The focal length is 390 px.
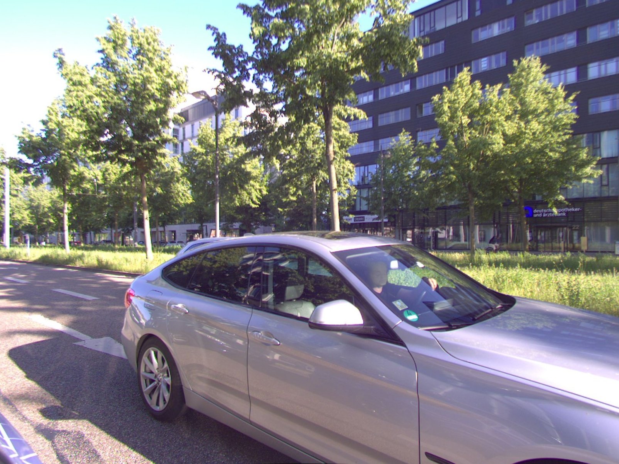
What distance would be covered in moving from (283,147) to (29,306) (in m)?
7.28

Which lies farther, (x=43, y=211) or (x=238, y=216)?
(x=43, y=211)

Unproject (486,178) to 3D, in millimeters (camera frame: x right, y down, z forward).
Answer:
(12160, -3583, 26823)

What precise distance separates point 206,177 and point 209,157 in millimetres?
1538

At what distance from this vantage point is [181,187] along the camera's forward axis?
4112 centimetres

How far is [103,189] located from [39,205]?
89.4ft

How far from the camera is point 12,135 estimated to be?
20905 mm

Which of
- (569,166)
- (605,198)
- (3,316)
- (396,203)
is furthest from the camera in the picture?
(605,198)

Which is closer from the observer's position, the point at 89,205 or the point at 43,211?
the point at 89,205

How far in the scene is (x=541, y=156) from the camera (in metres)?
25.1

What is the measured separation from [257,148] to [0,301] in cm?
769

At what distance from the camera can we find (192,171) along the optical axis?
3186cm

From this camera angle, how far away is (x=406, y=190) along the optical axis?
106 feet

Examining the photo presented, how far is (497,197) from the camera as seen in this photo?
27115 millimetres

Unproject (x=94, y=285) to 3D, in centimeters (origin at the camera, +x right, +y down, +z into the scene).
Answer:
(-705, 170, 1253)

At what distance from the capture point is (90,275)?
16.4 metres

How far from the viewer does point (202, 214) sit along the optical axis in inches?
2011

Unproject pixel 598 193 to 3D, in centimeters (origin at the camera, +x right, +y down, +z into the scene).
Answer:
(2655, -341, 3593)

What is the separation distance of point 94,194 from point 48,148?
24.1 metres

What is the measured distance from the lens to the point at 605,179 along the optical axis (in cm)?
3557

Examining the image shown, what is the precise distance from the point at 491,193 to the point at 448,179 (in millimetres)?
9981

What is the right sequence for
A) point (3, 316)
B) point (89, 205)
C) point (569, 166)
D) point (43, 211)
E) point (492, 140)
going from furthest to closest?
1. point (43, 211)
2. point (89, 205)
3. point (569, 166)
4. point (492, 140)
5. point (3, 316)

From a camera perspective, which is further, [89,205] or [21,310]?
[89,205]
